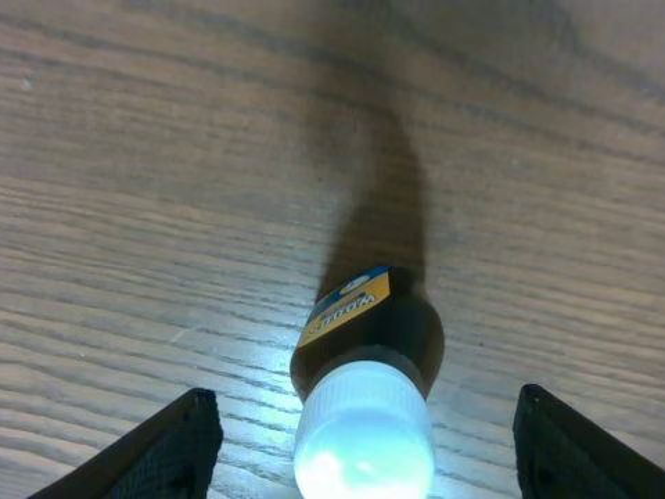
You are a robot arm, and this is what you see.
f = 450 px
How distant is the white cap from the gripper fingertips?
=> 9 millimetres
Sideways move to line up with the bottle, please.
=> 5 millimetres to the right
